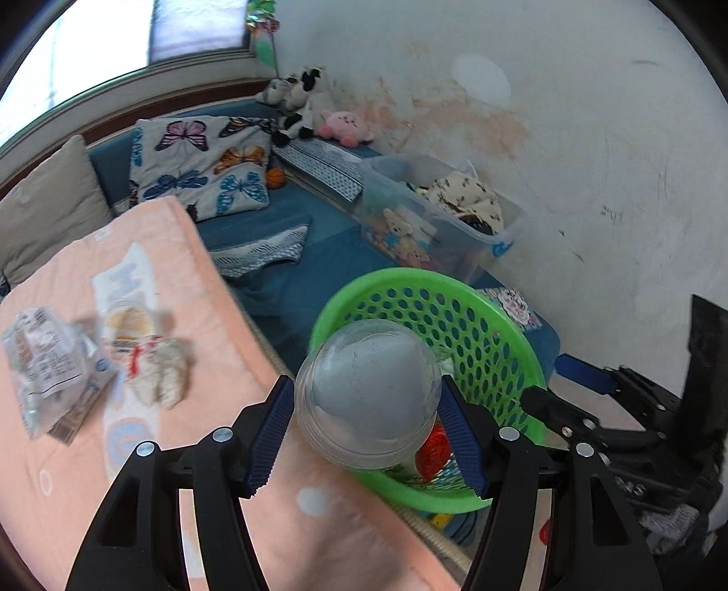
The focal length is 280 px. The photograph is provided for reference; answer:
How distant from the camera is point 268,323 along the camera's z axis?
0.62m

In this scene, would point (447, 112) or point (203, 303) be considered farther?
point (447, 112)

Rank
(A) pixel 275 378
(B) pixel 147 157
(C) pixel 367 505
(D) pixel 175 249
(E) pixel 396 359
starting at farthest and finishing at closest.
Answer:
(B) pixel 147 157 > (D) pixel 175 249 > (A) pixel 275 378 > (C) pixel 367 505 > (E) pixel 396 359

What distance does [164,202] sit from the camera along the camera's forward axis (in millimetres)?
364

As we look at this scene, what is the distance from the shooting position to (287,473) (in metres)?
0.18

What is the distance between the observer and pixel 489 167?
715 mm

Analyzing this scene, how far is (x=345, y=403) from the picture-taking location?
4.09 inches

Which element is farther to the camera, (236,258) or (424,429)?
(236,258)

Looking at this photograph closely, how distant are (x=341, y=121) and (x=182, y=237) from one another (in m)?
0.86

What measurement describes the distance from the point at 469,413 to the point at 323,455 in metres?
0.06

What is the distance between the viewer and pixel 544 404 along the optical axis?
13.2 centimetres

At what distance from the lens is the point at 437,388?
0.12 meters

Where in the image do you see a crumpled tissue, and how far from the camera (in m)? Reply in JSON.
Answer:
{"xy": [159, 373], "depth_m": 0.168}

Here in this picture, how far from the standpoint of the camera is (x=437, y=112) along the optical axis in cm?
73.3

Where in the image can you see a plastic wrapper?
[43, 358]

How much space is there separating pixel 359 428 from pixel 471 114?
2.983ft

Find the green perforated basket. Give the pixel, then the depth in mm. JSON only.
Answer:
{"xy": [497, 358], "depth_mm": 343}

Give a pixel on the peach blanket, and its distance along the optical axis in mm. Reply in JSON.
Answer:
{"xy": [218, 318], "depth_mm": 252}

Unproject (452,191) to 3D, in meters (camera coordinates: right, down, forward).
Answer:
(0.231, -0.304, 0.655)

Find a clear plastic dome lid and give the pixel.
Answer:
(369,392)

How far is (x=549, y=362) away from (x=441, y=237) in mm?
489

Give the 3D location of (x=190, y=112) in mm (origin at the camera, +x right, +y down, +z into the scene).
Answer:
(-742, -848, 805)
